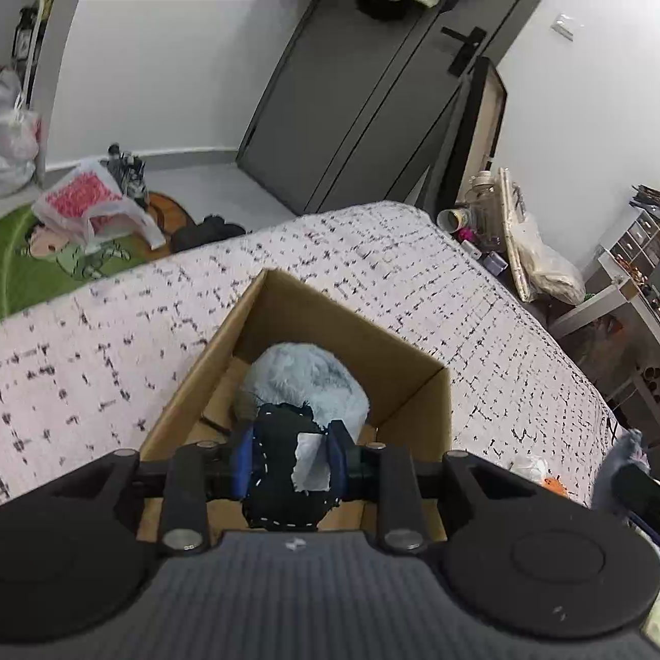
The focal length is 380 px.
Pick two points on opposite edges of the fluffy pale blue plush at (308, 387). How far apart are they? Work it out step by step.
Physical size: about 8.3 cm
Opposite edges: (245, 376), (368, 399)
Size in the image = sqrt((368 - 245)^2 + (399 - 376)^2) = 125 px
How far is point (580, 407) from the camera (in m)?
0.52
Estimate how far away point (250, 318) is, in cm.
27.8
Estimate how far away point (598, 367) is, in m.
0.84
